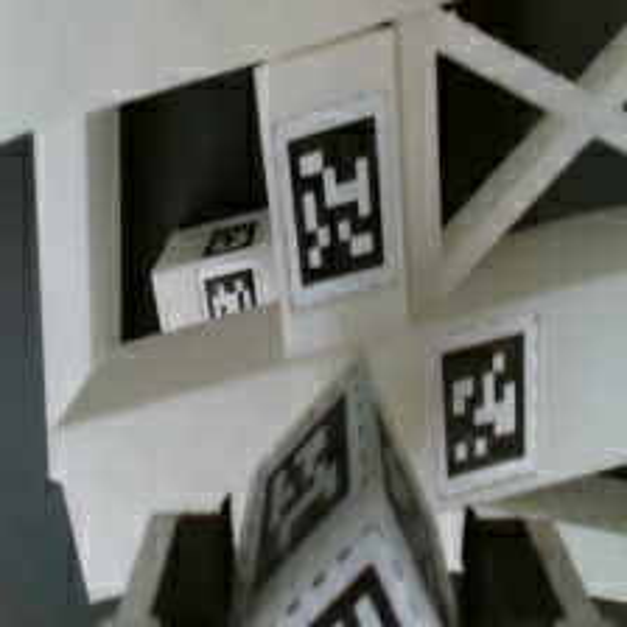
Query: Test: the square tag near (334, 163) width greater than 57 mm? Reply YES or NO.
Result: NO
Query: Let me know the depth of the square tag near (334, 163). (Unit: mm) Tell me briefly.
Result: From where the picture was taken, the square tag near (334, 163) is about 98 mm away.
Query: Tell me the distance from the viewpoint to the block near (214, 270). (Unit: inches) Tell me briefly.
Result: From the lens, the block near (214, 270) is about 6.6 in away.
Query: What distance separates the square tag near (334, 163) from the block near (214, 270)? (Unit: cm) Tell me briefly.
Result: As the crow flies, the square tag near (334, 163) to the block near (214, 270) is 8.3 cm.
